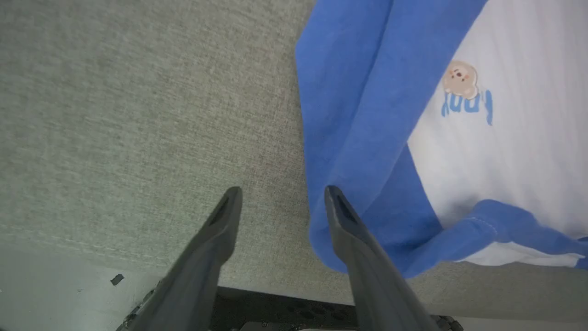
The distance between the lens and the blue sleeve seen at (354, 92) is 0.113 metres.
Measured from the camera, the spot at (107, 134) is 0.107 metres away.
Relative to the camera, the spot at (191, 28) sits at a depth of 0.111 metres.
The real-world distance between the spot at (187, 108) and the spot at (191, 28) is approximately 0.040 metres.
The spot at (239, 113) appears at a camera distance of 0.120 metres.
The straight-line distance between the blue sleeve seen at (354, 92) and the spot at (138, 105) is 0.106 metres.
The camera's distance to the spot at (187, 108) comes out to 0.113 metres.
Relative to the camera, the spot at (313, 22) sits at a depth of 0.107 metres.
